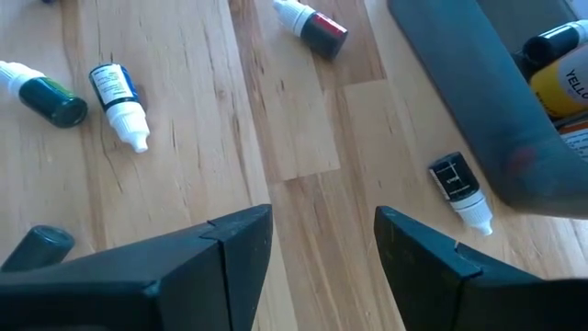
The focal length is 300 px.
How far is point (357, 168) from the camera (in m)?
0.176
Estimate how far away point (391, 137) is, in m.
0.181
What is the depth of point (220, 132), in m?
0.172
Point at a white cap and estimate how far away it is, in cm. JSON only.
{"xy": [125, 114], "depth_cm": 15.5}
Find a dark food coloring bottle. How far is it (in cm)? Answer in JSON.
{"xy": [35, 88], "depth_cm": 14.9}
